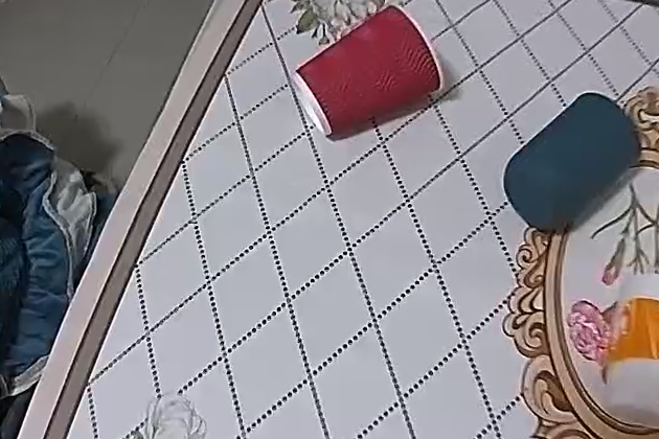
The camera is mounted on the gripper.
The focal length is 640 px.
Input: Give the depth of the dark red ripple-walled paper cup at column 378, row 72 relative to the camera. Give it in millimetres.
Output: 486 millimetres
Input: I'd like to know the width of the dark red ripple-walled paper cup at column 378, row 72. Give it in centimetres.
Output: 7 centimetres
